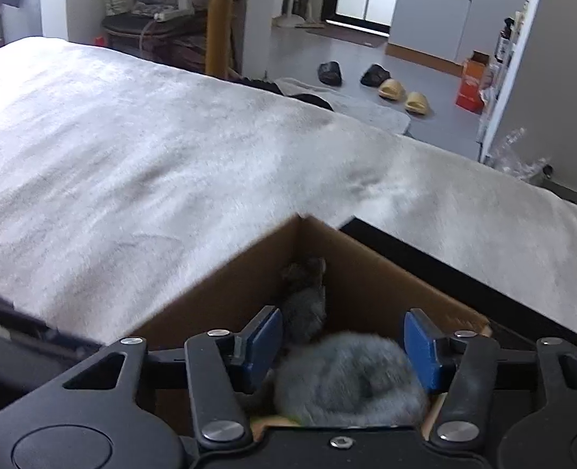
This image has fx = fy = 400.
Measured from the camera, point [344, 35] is 252.5 centimeters away.
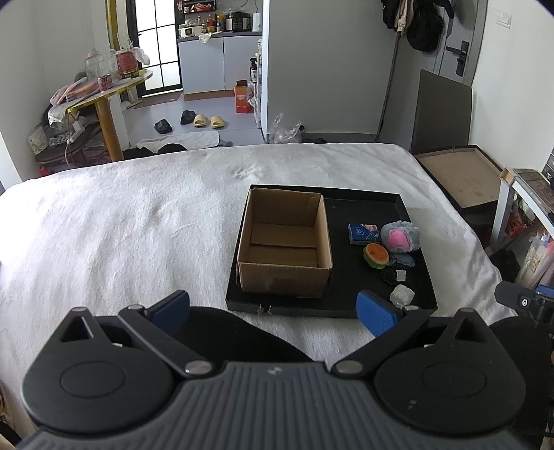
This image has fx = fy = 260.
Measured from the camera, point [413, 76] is 119.5 centimeters away.
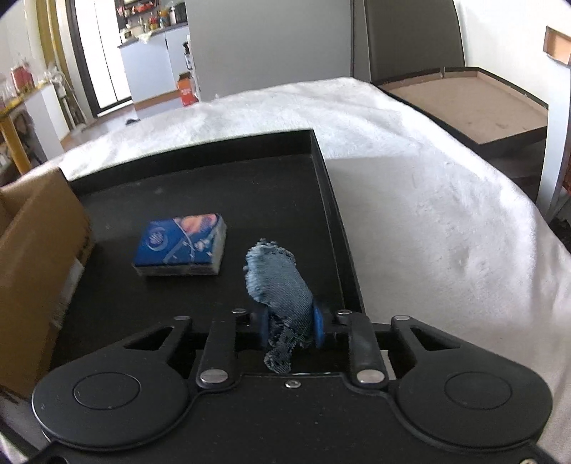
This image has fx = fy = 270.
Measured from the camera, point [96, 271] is 18.9 centimeters away.
